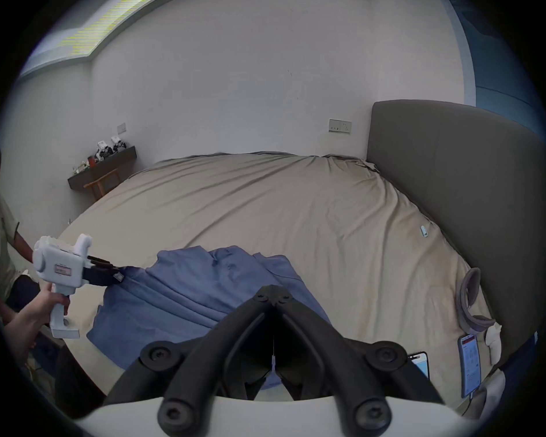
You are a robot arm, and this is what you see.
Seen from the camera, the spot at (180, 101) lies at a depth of 1022 mm.
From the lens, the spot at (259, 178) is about 793 mm away.
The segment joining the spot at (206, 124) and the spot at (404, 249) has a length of 1491 mm.
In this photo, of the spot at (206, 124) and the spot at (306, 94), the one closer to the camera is the spot at (306, 94).
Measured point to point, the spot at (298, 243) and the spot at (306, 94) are 1126 mm apart.
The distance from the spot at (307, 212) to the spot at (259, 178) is 362 mm.
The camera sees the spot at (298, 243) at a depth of 419 mm.
